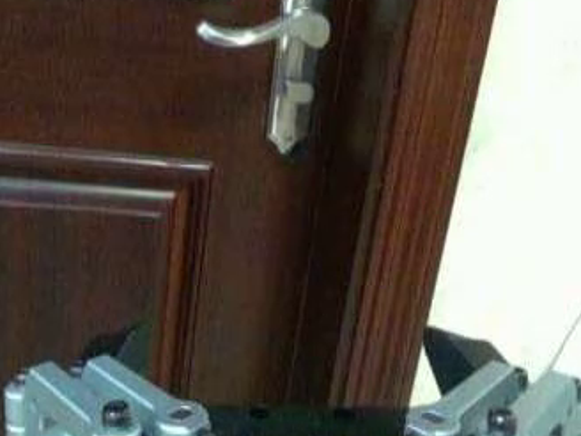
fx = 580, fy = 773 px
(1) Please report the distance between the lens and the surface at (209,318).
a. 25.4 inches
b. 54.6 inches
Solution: a
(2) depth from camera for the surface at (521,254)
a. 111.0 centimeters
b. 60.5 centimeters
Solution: b
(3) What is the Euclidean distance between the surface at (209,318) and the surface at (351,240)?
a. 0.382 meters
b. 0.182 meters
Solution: b
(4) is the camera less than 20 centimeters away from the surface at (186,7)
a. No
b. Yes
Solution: a
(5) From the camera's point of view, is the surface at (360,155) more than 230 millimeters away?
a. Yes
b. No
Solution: a
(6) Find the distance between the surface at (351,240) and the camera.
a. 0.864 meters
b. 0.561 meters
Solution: b
